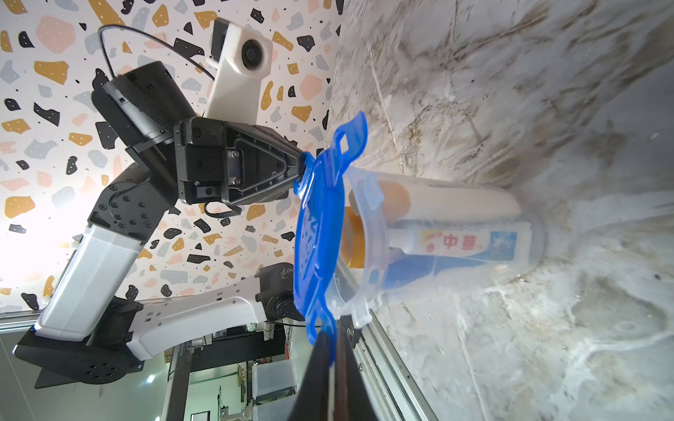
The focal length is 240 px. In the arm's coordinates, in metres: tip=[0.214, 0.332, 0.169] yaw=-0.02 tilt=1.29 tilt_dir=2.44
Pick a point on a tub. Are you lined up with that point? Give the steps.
Tub: at (529, 255)
Spot straight below the gripper: (563, 315)
Offset right in the image ≈ -0.011 m
Offset up in the image ≈ 0.035 m
Image right, in the arm's axes = (cos(yaw), sin(yaw)) = (cos(-0.02), sin(-0.02)) = (1.000, -0.020)
Image up, in the arm's axes = (-sin(yaw), cos(yaw)) = (0.020, 1.000)
Move = offset right × image right + offset up × image up = -0.011 × (1.000, -0.020) + 0.035 × (0.020, 1.000) = (-0.010, 0.035) m
New position = tip + move = (0.214, 0.332) + (-0.010, 0.035) = (0.204, 0.367) m
Distance to move = √((-0.010)² + 0.035²) = 0.036 m
Lined up (within 0.02 m)? 0.036 ≥ 0.02, so no
